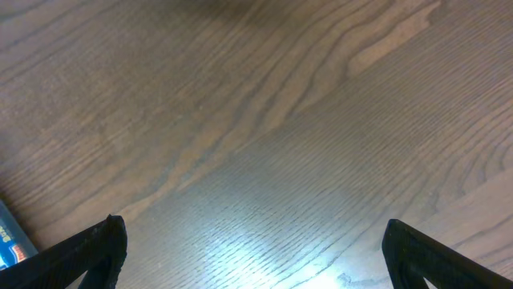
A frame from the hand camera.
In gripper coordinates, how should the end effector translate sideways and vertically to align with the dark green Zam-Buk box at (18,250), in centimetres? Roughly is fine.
Shift 24 centimetres to the left and 14 centimetres down.

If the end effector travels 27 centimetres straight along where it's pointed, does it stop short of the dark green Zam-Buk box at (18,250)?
No

